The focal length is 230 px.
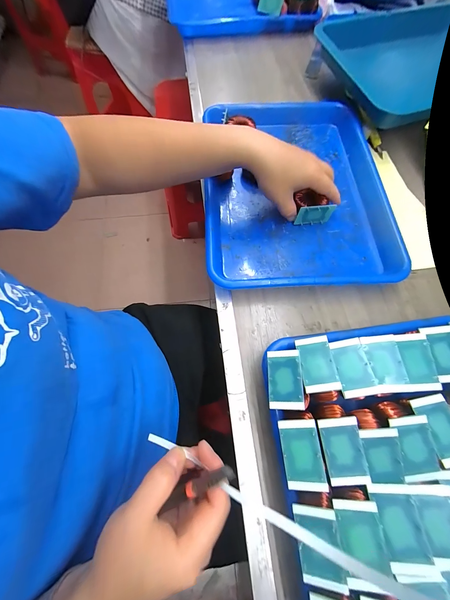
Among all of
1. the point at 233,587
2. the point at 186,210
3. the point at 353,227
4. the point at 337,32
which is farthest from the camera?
the point at 186,210

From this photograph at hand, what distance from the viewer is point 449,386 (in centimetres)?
20.7

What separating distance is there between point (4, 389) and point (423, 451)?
30.9cm

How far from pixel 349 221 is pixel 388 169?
12.2cm

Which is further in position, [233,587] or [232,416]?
[233,587]

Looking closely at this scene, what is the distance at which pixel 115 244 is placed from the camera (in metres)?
1.175

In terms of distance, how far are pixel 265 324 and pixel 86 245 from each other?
1.165 m

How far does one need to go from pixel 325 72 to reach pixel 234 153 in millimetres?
441

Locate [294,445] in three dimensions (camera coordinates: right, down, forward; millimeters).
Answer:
(57, 119, 192)

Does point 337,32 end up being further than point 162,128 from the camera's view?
Yes

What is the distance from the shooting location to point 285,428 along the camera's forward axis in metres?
0.198

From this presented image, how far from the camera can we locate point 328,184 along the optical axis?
284 mm

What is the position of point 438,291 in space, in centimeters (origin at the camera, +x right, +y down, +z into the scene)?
(27.6, -1.1, 30.3)

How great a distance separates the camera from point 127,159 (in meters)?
0.263

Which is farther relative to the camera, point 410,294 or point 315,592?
point 410,294

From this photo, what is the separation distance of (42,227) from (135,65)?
44.43 inches

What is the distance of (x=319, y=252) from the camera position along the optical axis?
1.044 ft

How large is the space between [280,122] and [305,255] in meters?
0.258

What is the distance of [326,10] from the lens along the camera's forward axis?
49.0 cm

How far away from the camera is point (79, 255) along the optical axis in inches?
45.45

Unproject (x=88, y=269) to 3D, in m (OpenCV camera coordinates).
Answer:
(-0.688, -0.156, 1.181)

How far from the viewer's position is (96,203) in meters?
1.236

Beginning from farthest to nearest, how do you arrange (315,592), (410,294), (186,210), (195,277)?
(195,277), (186,210), (410,294), (315,592)
